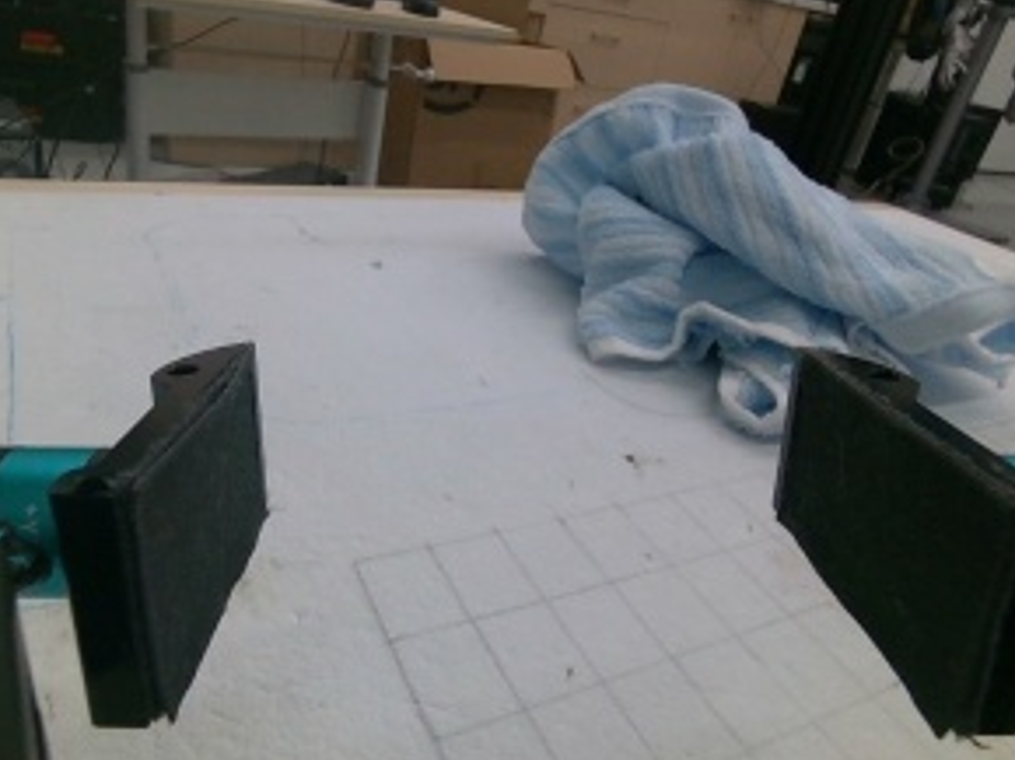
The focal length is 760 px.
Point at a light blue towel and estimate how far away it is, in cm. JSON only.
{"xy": [761, 253], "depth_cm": 28.3}
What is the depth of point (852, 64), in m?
1.462
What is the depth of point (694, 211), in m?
0.301
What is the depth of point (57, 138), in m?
2.191
